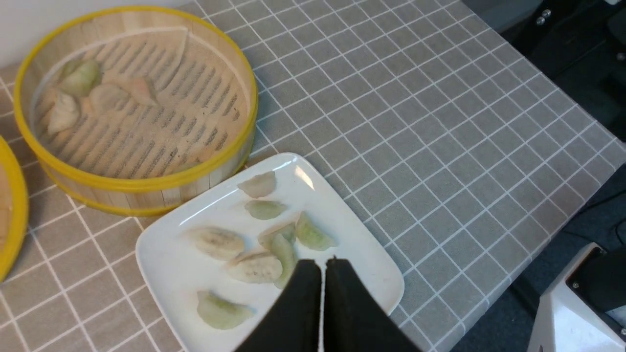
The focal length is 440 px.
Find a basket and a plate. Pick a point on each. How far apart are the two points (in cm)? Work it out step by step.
Basket: pixel (142, 154), depth: about 50.3 cm
Plate: pixel (181, 272), depth: about 47.5 cm
Offset across the image: about 13.8 cm
Depth offset = 50.3 - 47.5 = 2.8 cm
Distance = sqrt(offset across the image^2 + depth offset^2) = sqrt(13.8^2 + 2.8^2) = 14.1 cm
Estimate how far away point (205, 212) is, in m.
0.509
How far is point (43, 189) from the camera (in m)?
0.499
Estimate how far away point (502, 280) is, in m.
0.554
